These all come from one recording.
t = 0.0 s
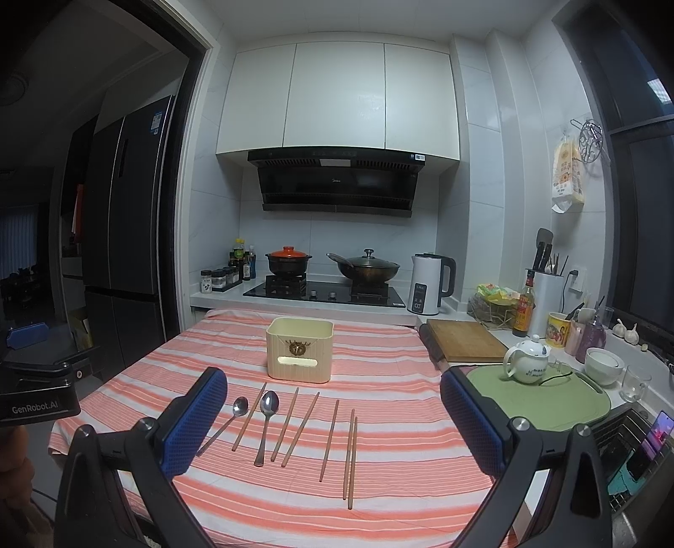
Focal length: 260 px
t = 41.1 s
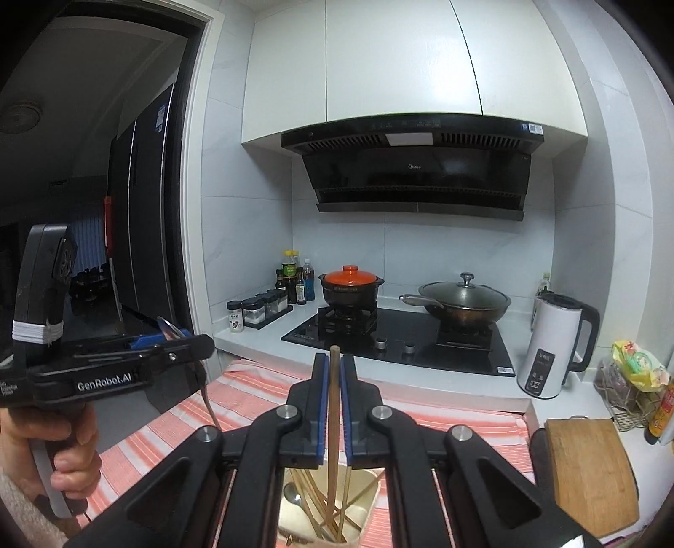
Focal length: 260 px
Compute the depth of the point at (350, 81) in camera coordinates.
Approximately 64.4 centimetres.

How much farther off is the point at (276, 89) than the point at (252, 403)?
Approximately 14.5 centimetres.

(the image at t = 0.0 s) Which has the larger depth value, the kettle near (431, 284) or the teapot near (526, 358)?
The kettle.

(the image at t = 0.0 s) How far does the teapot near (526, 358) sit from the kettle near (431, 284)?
Approximately 57.5 centimetres.

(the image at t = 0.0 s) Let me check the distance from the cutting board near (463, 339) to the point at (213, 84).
Approximately 160.5 centimetres.

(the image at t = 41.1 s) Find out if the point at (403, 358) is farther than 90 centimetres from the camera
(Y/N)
N.

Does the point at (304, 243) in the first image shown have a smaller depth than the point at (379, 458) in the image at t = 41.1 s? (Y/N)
N.

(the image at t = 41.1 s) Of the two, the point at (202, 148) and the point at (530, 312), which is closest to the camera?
The point at (202, 148).

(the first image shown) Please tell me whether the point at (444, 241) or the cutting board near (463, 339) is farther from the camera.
The point at (444, 241).

